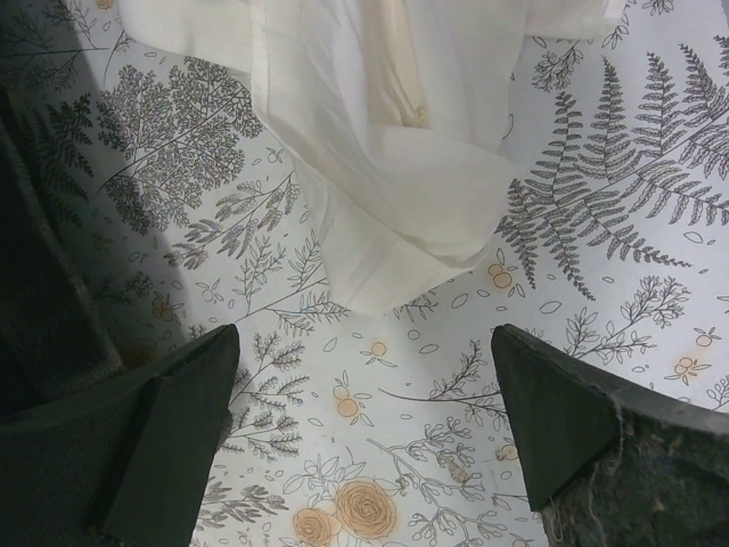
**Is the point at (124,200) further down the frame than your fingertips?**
No.

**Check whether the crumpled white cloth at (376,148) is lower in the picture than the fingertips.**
No.

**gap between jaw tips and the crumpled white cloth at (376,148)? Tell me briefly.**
The crumpled white cloth at (376,148) sits 63 mm from the gripper's fingertips.

